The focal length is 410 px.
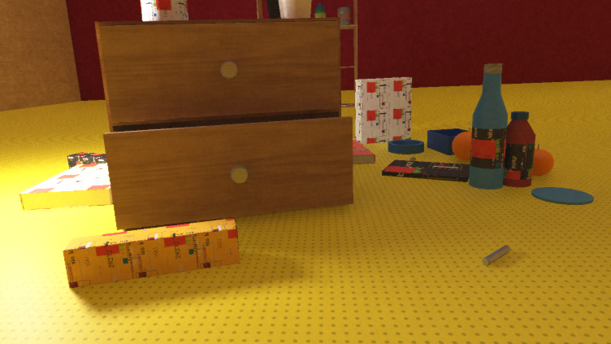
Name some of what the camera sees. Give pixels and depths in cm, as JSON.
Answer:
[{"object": "bottle", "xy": [489, 133], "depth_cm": 75.6}, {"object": "book", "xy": [71, 189], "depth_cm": 75.3}, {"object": "box", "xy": [150, 252], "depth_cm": 48.1}]

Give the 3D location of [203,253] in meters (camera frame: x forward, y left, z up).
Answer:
(0.498, 0.126, -0.100)

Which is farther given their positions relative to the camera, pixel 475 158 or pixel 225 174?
pixel 475 158

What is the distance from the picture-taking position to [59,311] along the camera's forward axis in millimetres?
419

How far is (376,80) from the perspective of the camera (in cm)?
123.9

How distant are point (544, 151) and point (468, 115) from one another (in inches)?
42.25

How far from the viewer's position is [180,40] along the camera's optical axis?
0.640 m

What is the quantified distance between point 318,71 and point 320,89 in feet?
0.107

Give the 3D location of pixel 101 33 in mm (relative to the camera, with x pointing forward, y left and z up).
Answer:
(611, 314, 213)

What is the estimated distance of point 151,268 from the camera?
1.592 ft

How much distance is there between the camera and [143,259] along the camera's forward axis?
18.90 inches

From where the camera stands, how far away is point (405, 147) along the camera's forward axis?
1.106 metres

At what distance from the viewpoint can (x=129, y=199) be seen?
613mm

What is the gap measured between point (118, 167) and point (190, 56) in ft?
0.690

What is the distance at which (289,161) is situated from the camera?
0.660 m

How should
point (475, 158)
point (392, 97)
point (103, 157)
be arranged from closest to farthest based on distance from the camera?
1. point (475, 158)
2. point (103, 157)
3. point (392, 97)

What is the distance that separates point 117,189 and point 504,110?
677 millimetres
